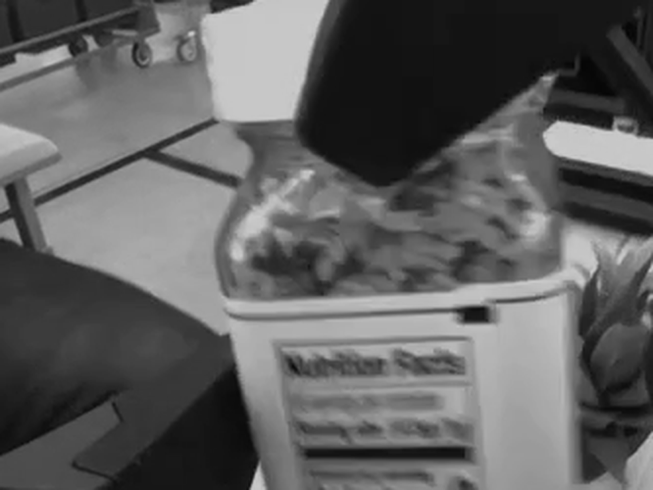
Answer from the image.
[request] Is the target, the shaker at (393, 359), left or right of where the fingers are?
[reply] left
